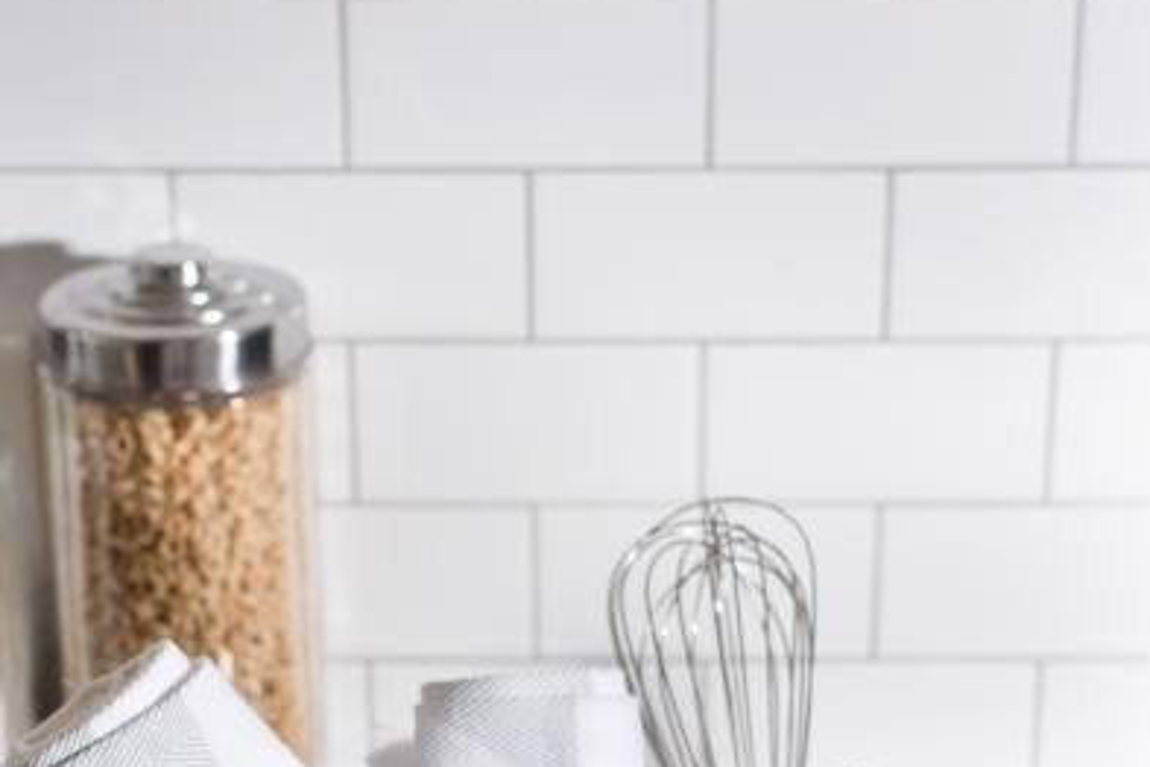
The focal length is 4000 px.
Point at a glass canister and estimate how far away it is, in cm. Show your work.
Position in the image: (182, 472)
Endpoints: (147, 250), (305, 759)
Apparent size = sqrt((305 - 147)**2 + (759 - 250)**2) = 533 px
Real size ~ 18.7 cm
Depth = focal length * real size / apparent size = 4000 * 18.7 / 533 = 140.3 cm
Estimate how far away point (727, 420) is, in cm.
150.3
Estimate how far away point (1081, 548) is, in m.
1.529
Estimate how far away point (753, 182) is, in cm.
146.0
